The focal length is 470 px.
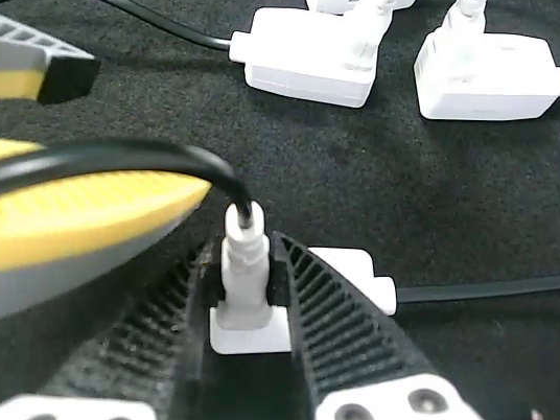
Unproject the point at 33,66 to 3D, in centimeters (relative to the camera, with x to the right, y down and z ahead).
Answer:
(-5.9, -3.4, 11.2)

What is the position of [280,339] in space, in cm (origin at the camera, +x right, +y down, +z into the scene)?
(0.0, 3.7, 13.7)

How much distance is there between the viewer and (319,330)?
95mm

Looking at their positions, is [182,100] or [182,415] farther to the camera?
[182,100]

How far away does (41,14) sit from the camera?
0.196 metres

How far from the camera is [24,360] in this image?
0.149 metres

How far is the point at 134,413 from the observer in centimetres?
7.4

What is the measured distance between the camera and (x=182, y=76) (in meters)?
0.188

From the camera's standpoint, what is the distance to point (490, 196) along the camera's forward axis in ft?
0.578

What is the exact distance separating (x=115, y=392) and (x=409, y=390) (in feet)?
0.158

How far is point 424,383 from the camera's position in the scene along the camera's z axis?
0.263 feet

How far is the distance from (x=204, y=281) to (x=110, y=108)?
0.101 metres

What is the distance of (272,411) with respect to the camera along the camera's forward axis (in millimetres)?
147

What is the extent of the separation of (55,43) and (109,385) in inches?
3.30

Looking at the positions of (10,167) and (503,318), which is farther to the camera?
(503,318)

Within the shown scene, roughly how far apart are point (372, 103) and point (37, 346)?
14.6 cm

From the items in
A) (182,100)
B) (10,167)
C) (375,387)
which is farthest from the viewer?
(182,100)

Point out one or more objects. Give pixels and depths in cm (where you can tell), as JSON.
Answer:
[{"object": "low socket", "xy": [354, 272]}, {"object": "white plug", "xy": [248, 326], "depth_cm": 13.0}]
